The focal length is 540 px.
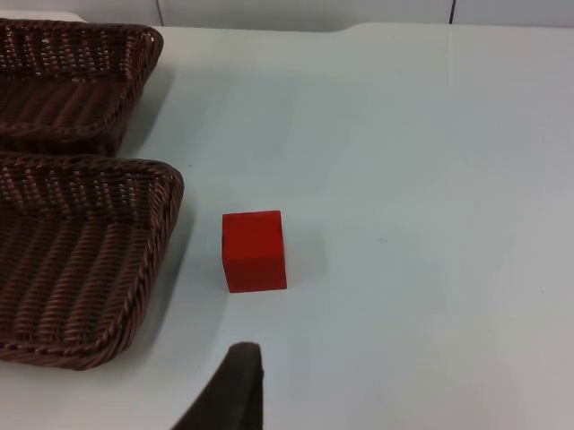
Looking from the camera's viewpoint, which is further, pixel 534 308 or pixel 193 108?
pixel 193 108

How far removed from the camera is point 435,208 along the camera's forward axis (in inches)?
20.34

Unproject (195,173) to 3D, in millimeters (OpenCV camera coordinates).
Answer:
(-94, -59, 565)

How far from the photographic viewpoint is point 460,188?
532 millimetres

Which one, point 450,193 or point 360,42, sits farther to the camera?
point 360,42

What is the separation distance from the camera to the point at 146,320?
0.454m

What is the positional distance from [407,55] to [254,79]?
0.192 meters

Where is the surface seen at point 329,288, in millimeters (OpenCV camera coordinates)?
(37, 50, 465)

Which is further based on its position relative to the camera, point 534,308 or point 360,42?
point 360,42

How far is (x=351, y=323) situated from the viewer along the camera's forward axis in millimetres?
441

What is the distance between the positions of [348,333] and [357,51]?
404 millimetres

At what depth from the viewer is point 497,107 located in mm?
607

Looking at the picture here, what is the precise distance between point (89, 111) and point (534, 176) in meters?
0.473

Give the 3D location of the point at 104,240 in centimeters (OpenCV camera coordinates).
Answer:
(-16.3, 0.9, 49.5)

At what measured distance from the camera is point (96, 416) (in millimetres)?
404

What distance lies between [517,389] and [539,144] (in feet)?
0.912

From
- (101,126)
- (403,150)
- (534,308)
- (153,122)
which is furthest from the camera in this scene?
(153,122)

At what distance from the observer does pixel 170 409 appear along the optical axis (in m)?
0.404

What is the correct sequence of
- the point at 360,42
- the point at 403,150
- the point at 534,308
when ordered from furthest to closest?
the point at 360,42, the point at 403,150, the point at 534,308

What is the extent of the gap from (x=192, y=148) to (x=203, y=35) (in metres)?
0.228

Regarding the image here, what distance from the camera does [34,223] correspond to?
20.17 inches

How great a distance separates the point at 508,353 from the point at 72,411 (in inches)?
12.96

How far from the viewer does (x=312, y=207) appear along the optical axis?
52.6cm
